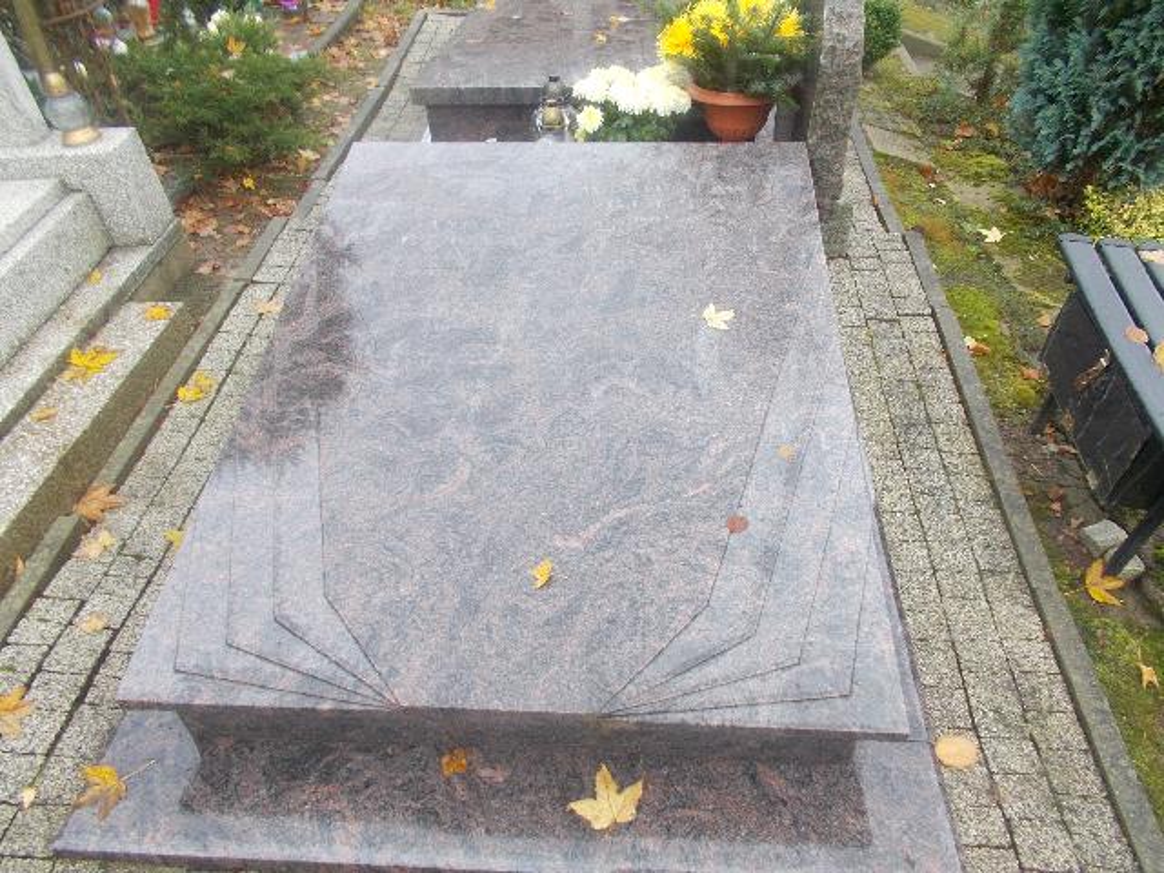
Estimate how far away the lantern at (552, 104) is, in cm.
254.8
